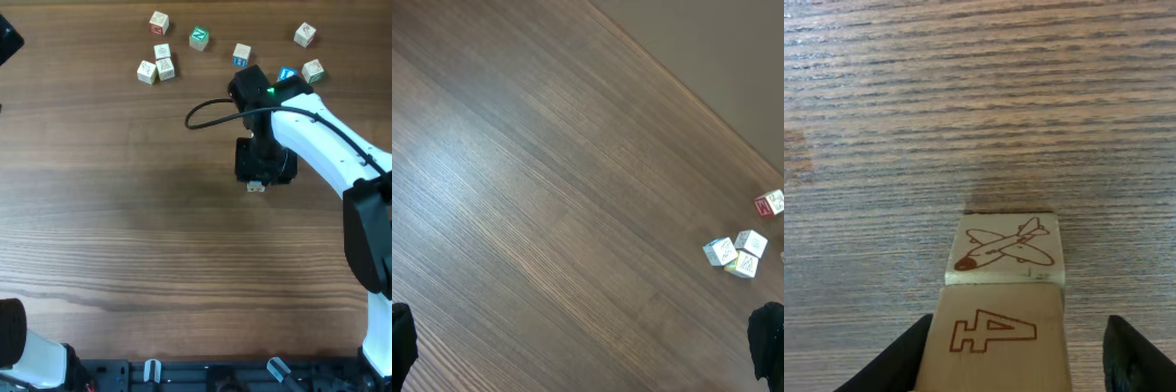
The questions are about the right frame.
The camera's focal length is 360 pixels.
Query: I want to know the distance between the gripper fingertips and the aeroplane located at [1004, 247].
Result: Straight-line range from the fingertips to the aeroplane located at [1004, 247]: 2.3 centimeters.
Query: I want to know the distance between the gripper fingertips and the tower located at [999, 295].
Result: Straight-line range from the fingertips to the tower located at [999, 295]: 1.7 centimeters.
